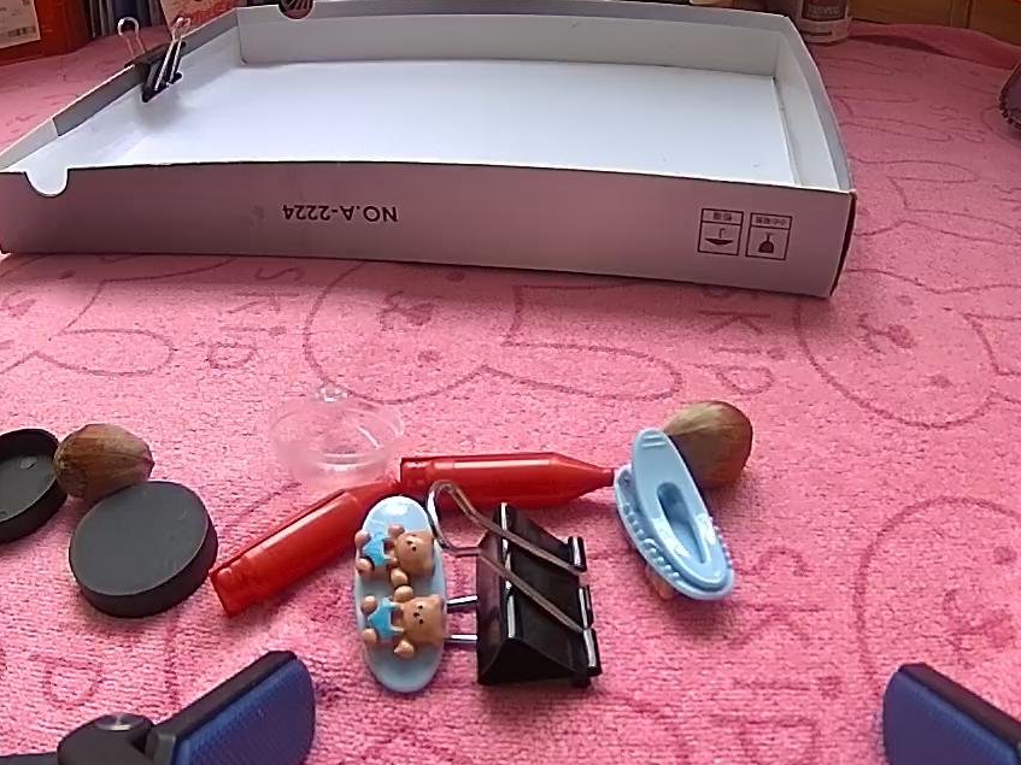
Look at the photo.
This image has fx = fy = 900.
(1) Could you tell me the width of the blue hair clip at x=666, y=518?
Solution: About 1.7 cm
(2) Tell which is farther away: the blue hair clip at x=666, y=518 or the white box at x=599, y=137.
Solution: The white box
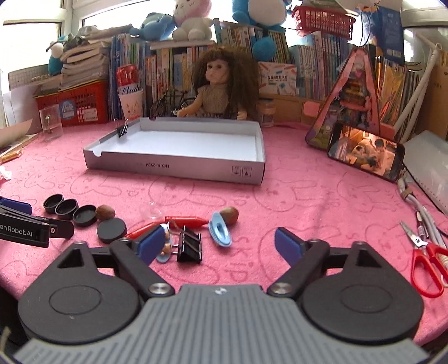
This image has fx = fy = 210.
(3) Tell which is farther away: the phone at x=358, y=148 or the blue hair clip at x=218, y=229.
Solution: The phone
